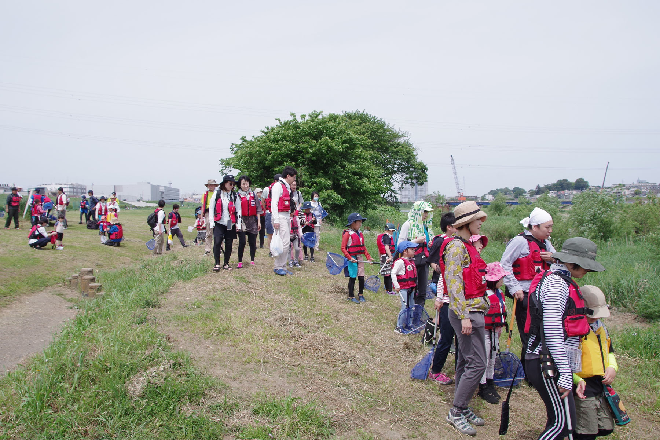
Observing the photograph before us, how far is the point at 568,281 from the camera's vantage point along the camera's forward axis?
2639mm

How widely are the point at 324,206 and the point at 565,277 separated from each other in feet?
61.8

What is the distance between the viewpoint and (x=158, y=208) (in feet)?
41.4

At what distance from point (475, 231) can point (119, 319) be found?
4223 mm

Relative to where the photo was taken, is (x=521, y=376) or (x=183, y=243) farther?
(x=183, y=243)

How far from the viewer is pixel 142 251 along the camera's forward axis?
13.8m

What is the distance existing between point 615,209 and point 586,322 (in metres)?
20.8

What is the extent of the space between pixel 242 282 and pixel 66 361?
138 inches

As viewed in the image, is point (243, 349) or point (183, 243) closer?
point (243, 349)

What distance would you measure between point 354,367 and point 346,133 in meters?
19.5

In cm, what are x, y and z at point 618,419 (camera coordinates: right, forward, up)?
(193, 256, -134)

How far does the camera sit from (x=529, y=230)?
4.42 m

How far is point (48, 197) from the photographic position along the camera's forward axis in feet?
51.6

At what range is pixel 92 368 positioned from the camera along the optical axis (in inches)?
139

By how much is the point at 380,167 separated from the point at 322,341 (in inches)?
1410

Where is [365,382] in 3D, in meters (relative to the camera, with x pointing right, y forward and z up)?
(0.37, 4.02, -1.72)

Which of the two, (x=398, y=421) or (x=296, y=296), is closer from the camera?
(x=398, y=421)

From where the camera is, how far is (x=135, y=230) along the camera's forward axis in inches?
749

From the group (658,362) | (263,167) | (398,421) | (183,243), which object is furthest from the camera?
(263,167)

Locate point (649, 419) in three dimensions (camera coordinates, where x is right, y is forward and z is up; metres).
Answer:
(3.35, 3.99, -2.09)

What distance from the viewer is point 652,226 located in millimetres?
17766

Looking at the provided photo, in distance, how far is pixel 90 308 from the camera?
18.7ft

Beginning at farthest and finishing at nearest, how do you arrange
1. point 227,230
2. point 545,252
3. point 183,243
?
1. point 183,243
2. point 227,230
3. point 545,252
